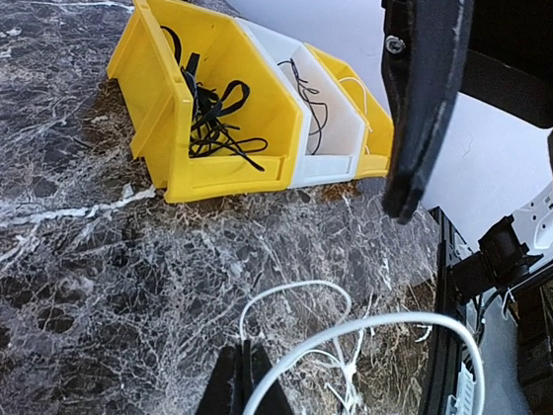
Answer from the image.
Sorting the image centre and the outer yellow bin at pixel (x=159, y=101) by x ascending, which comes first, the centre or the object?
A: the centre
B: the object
B: the object
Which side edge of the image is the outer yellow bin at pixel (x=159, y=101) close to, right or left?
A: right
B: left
B: left
